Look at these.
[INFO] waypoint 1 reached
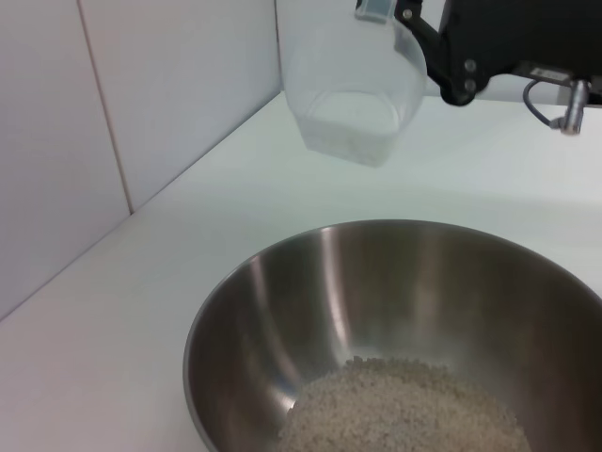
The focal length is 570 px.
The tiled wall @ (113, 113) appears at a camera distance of 55 cm.
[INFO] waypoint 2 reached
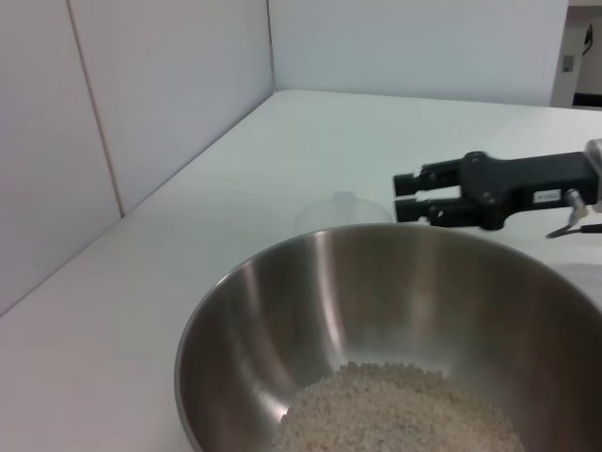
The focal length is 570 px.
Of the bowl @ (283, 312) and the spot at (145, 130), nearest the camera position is the bowl @ (283, 312).
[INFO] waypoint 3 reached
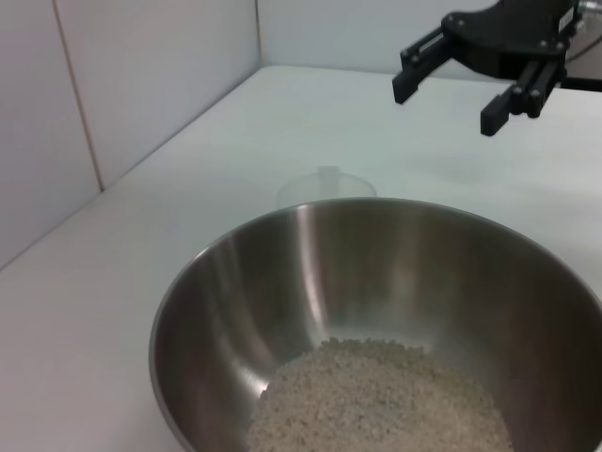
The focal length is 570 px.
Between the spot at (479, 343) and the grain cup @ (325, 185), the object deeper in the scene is the grain cup @ (325, 185).
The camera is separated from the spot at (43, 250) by 50 cm.
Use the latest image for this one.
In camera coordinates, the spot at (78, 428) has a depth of 35 cm.
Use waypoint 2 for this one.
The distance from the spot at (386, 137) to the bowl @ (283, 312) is 39 cm.
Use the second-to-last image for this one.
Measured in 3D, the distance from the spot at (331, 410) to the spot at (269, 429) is 4 cm.
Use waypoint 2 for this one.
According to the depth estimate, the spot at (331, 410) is 37 cm from the camera.
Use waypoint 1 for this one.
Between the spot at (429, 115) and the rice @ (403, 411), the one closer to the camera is the rice @ (403, 411).
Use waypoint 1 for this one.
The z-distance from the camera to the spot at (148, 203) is 62 cm.
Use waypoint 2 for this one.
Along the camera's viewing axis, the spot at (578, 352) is 32 cm out.
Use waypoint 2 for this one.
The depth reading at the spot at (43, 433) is 37 cm.
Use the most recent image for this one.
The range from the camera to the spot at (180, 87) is 68 cm.
